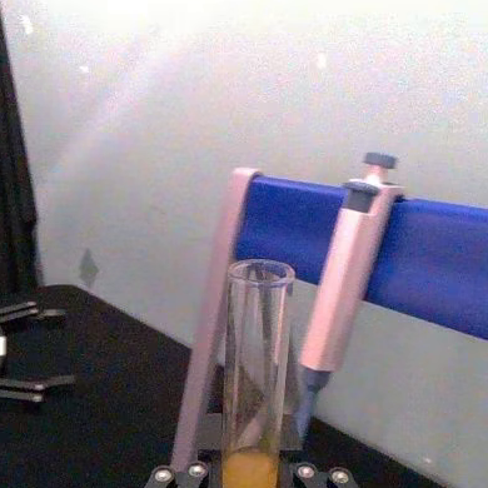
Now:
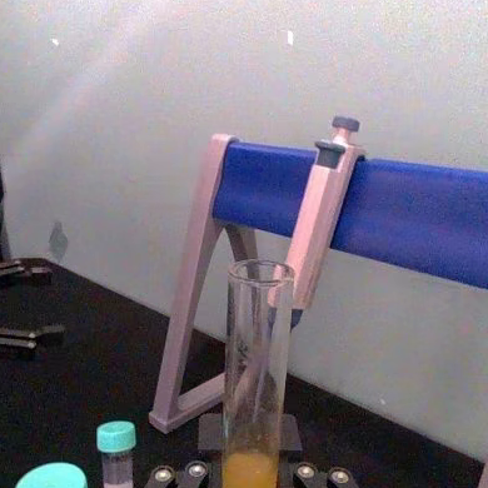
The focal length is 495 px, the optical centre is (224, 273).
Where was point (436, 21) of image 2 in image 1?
[485, 41]
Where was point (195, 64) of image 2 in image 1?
[223, 91]
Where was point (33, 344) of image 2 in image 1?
[39, 398]
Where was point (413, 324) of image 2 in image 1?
[460, 377]
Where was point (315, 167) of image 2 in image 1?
[344, 210]
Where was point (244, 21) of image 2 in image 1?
[273, 46]
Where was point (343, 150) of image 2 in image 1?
[376, 191]
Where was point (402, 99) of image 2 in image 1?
[446, 127]
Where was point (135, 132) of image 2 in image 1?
[162, 160]
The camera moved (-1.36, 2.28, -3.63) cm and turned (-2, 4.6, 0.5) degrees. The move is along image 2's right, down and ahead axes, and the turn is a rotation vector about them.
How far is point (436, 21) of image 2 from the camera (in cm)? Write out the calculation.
In image 1: (485, 41)
Lens distortion: small
With the camera's turn undone = (485, 41) rotated by (2, -4.6, -0.5) degrees = (438, 27)
Parallax in y = 27 - 21 = 6 px, too small to triangulate
Depth by eye: about 38.8 cm
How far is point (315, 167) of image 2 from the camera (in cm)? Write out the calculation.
In image 1: (344, 210)
Lens distortion: small
With the camera's turn undone = (344, 210) rotated by (2, -4.6, -0.5) degrees = (303, 193)
Parallax in y = 193 - 167 = 26 px
Pixels from centre = 193 - 273 = -80 px
Depth = (focal length * move down - pixels from centre * move ahead) / parallax = (495 * 2.28 - (-80) * (-3.63)) / 26 = (1128.6 - 290.4) / 26 = 838.2 / 26 = 32.2 cm
